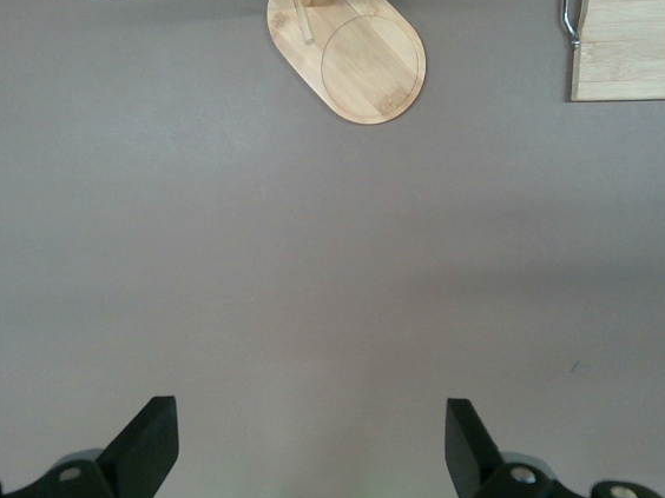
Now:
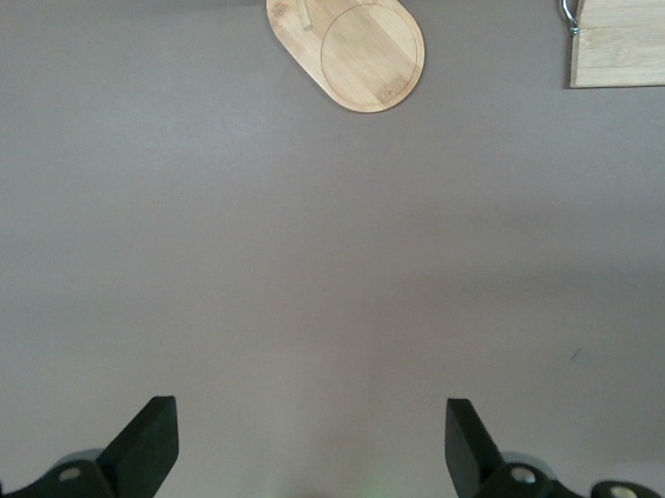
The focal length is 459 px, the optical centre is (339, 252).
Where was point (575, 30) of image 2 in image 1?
[577, 43]
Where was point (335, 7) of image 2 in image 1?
[336, 18]
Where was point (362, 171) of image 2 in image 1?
[362, 182]
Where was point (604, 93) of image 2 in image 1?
[605, 107]
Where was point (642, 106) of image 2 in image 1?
[642, 120]
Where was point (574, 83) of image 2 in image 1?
[575, 96]
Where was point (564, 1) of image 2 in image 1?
[565, 15]
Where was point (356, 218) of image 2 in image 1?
[356, 229]
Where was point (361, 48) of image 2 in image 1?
[362, 60]
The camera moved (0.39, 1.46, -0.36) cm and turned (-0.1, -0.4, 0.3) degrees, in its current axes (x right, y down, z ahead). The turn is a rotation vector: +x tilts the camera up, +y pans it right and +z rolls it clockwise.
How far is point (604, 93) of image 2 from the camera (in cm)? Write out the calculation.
Same point in image 1: (605, 107)
Lens distortion: small
With the camera's turn undone = (605, 107) rotated by (0.1, 0.4, -0.3) degrees = (609, 104)
Disparity in y = 104 − 93 = 11 px
Pixels from centre = 104 − 252 = -148 px
Depth = (focal length × move down − pixels from centre × move ahead) ÷ disparity = (459 × 1.46 − (-148) × (-0.36)) ÷ 11 = (670.14 − 53.28) ÷ 11 = 616.86 ÷ 11 = 56.1 cm
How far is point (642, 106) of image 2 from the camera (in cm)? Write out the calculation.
Same point in image 1: (642, 120)
Lens distortion: small
With the camera's turn undone = (642, 120) rotated by (0.1, 0.4, -0.3) degrees = (646, 117)
Disparity in y = 117 − 106 = 11 px
Pixels from centre = 117 − 252 = -135 px
Depth = (focal length × move down − pixels from centre × move ahead) ÷ disparity = (459 × 1.46 − (-135) × (-0.36)) ÷ 11 = (670.14 − 48.6) ÷ 11 = 621.54 ÷ 11 = 56.5 cm
